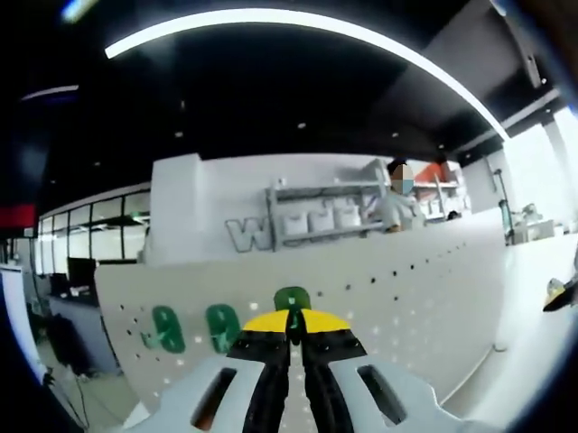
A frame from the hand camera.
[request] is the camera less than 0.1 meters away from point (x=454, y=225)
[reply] no
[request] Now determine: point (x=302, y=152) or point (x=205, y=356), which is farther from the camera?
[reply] point (x=302, y=152)
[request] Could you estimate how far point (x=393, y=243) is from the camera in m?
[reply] 0.164 meters
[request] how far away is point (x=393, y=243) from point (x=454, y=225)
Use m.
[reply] 0.125 meters
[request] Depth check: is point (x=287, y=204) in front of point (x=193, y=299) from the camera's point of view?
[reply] no
